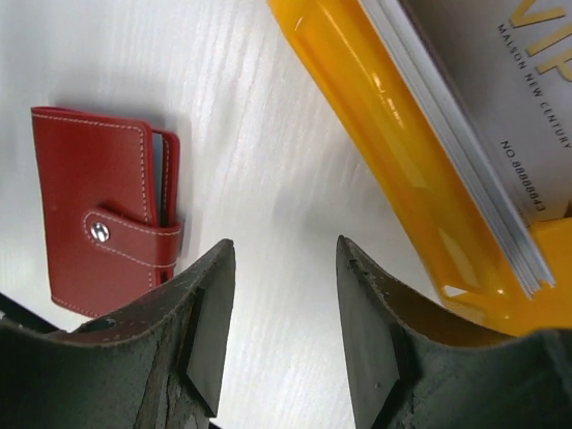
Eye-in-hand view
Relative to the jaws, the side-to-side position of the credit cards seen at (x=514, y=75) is 7 cm right.
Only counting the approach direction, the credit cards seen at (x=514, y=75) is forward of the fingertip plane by 3 cm.
